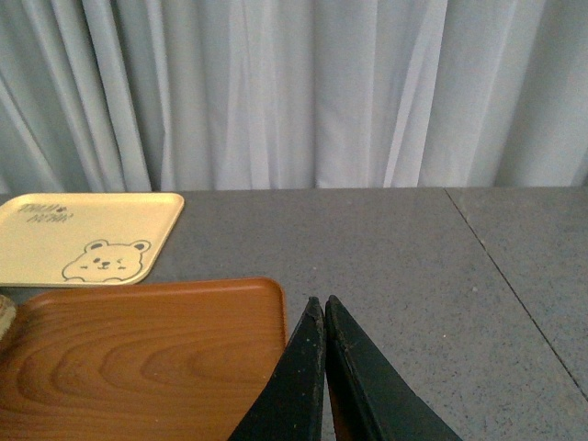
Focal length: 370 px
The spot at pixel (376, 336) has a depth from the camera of 39.0 cm.
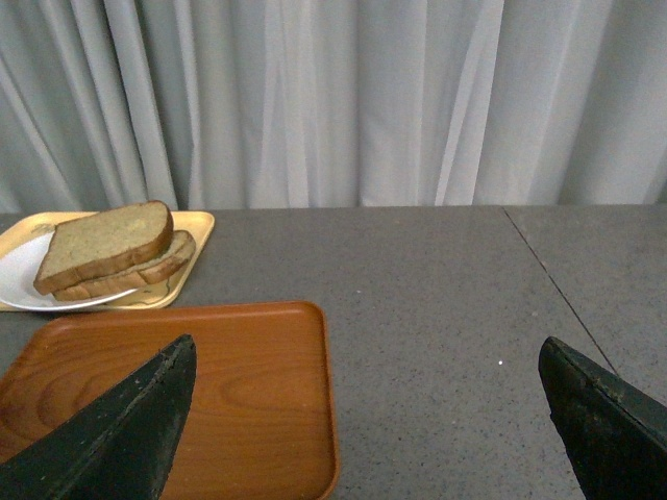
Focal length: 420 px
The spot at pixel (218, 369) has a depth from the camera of 40.1 cm.
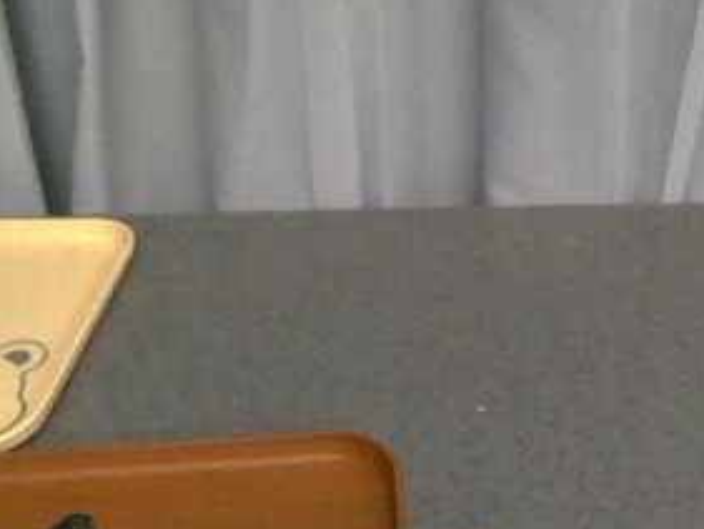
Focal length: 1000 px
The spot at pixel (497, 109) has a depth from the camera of 63.8 cm.
